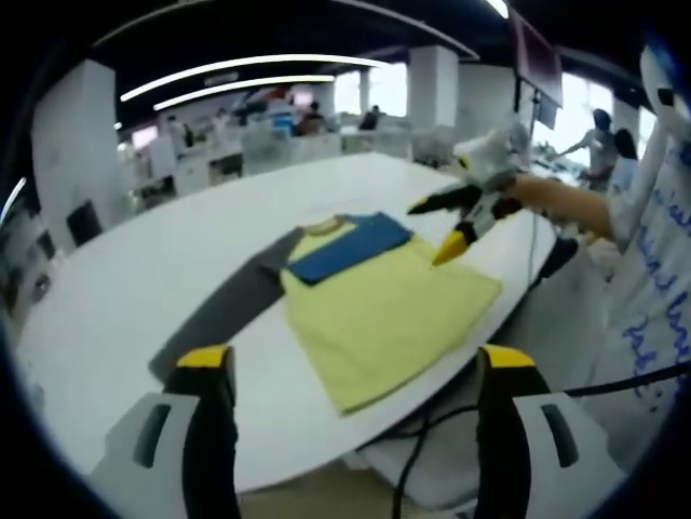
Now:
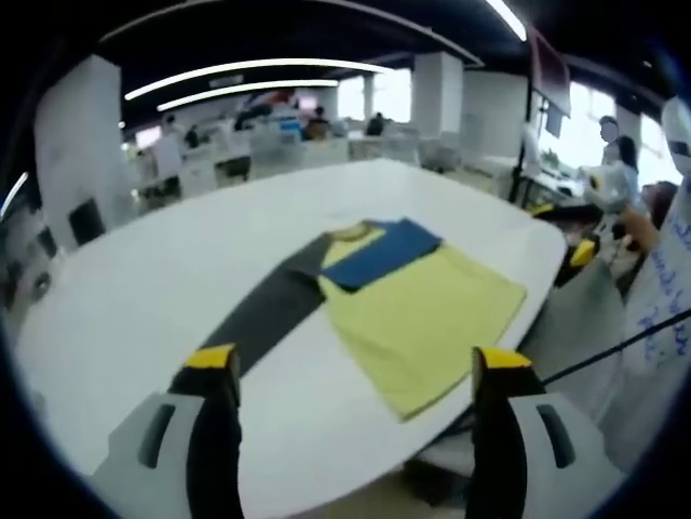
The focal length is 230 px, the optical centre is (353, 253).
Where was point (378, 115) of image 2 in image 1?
[374, 108]
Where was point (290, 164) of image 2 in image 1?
[282, 161]
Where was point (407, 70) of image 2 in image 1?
[403, 64]
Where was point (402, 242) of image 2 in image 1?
[370, 236]
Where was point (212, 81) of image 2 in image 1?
[207, 80]
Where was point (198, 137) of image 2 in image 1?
[193, 136]
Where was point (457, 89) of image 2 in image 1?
[452, 82]
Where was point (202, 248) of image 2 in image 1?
[185, 245]
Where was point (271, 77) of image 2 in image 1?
[266, 73]
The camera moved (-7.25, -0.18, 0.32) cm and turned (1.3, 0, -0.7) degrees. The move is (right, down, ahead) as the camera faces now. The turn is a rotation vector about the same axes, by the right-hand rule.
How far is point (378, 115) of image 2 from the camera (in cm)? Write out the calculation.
Match in image 1: (374, 108)
Lens distortion: too large to triangulate
Depth by eye ≈ 422.1 cm
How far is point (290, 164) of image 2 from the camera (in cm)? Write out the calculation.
Match in image 1: (282, 161)
Lens distortion: too large to triangulate
Depth by eye ≈ 194.6 cm
